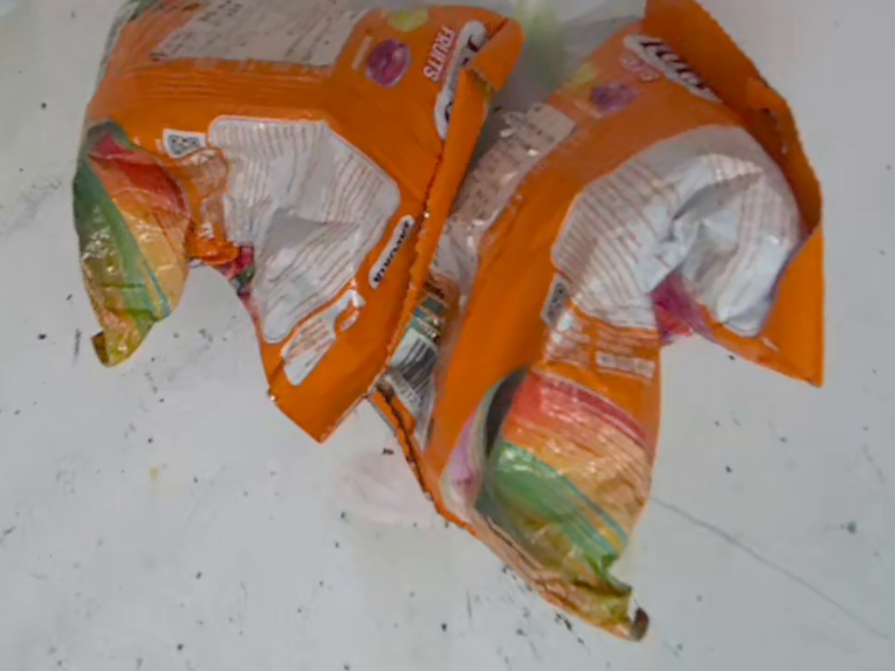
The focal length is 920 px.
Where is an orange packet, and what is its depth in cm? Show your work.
Location: (284, 130)
Opposite edges: (87, 113), (437, 236)
Size in the image = √((437 - 87)² + (236 - 113)²) = 371 px
Physical size ≈ 10.5 cm
Distance from the camera = focal length × physical size / size in the image = 920 × 10.5 / 371 = 26.0 cm
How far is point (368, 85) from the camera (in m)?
0.248
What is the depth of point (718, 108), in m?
0.228
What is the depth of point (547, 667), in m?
0.278
